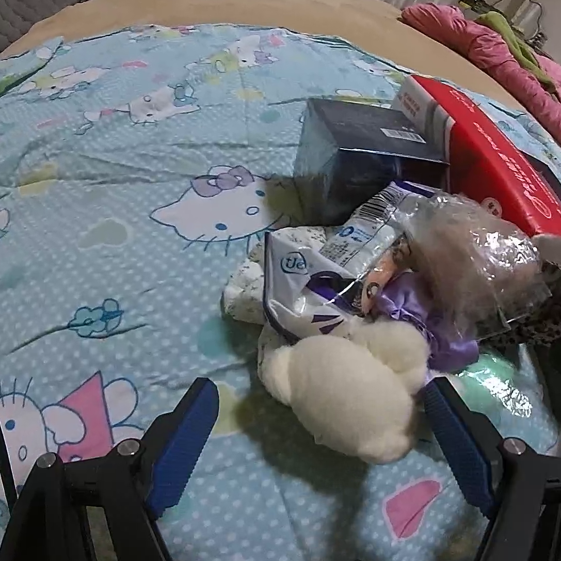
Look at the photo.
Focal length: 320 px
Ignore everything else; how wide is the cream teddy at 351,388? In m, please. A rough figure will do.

Approx. 0.06m.

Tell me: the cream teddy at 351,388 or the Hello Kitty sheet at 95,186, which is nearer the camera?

The cream teddy.

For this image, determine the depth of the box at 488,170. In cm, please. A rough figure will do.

Approx. 15cm.

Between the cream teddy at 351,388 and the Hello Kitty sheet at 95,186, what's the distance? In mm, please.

Approx. 198mm.

